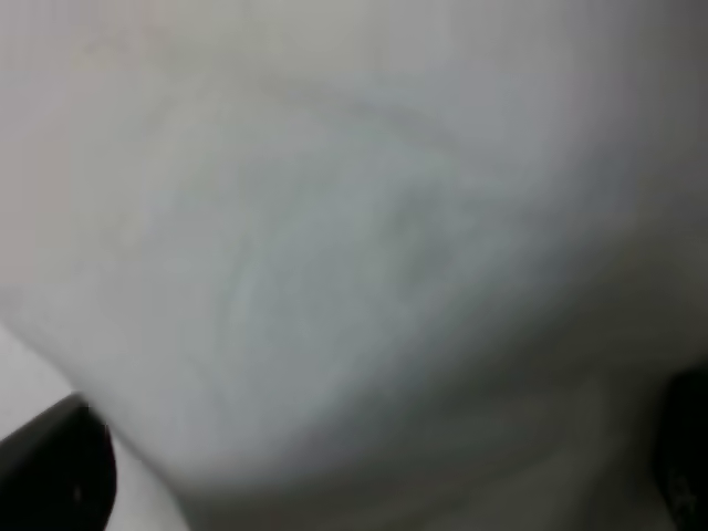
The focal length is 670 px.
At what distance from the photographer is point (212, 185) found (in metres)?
0.125

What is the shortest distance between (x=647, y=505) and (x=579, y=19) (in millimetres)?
88

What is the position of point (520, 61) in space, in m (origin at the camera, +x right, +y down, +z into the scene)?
(0.028, -0.037, 0.119)

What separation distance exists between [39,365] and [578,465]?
0.104 metres

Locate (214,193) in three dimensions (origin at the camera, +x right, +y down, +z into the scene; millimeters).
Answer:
(-27, -14, 125)

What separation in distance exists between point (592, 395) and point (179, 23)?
98 millimetres

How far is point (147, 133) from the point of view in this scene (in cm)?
12.1

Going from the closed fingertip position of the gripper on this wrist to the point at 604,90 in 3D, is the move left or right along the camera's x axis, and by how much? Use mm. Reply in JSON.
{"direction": "right", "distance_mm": 39}

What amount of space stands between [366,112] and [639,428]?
7.7 cm

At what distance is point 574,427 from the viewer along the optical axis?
0.410 ft

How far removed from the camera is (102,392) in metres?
0.131

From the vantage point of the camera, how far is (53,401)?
0.133 meters

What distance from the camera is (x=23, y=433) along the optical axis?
105 mm

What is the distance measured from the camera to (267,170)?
0.125 metres

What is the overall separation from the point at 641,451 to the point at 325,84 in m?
0.088

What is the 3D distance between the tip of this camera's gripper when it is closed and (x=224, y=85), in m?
0.069

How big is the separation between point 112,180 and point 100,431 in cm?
4.5

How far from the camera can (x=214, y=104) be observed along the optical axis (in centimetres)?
12.0

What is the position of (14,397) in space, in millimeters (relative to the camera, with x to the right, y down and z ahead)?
(-68, 25, 133)

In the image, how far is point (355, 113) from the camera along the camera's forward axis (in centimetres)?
12.2
